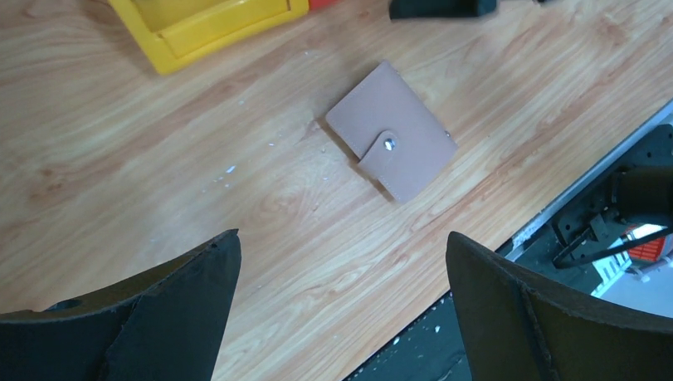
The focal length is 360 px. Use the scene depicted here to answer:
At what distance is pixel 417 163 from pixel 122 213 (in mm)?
243

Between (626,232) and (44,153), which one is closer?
(44,153)

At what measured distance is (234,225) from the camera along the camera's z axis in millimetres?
293

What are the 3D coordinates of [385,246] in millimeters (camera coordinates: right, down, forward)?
(45, 51, 329)

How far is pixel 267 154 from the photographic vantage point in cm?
29.8

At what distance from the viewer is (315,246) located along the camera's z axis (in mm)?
311

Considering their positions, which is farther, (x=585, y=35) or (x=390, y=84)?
(x=585, y=35)

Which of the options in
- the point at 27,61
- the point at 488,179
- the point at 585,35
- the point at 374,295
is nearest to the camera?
the point at 27,61

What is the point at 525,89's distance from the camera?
361 mm

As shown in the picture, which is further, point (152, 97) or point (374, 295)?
point (374, 295)

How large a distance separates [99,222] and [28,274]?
5.7cm

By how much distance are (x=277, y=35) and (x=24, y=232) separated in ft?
0.775

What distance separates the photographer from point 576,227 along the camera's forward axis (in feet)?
1.233

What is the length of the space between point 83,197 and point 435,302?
1.021ft

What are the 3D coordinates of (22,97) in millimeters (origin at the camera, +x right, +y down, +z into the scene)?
(-217, -64, 253)

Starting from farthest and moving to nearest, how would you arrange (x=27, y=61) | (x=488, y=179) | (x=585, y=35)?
(x=585, y=35) > (x=488, y=179) > (x=27, y=61)

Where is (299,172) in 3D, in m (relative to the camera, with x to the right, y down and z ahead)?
(-0.031, -0.015, 0.305)

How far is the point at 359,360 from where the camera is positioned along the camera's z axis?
12.87 inches

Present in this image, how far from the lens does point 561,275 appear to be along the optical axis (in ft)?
1.242

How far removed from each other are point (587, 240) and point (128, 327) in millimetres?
440

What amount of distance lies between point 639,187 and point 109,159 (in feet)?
1.598

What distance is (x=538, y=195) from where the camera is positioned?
37.2 cm

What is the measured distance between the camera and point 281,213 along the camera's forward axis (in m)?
0.303
